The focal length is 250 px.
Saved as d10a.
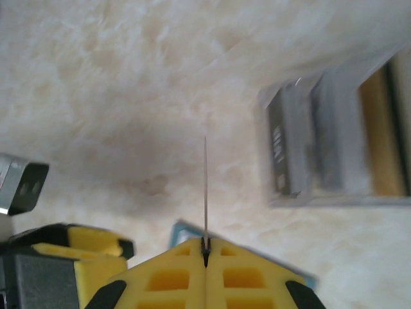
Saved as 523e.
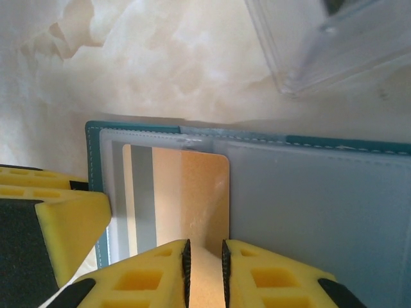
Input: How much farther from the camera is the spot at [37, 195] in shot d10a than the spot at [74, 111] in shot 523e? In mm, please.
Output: 67 mm
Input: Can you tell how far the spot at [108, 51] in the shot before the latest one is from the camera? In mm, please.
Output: 394 mm
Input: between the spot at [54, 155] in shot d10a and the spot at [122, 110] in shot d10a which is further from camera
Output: The spot at [54, 155] in shot d10a
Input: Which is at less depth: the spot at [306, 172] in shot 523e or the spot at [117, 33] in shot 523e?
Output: The spot at [306, 172] in shot 523e
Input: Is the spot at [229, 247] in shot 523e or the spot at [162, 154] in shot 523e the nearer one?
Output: The spot at [229, 247] in shot 523e
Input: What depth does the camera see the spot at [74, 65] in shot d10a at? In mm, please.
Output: 433 mm
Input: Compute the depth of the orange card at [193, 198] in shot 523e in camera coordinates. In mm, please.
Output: 103 mm
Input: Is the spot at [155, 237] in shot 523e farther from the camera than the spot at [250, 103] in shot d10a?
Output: No
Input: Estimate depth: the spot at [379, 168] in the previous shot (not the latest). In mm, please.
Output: 160 mm
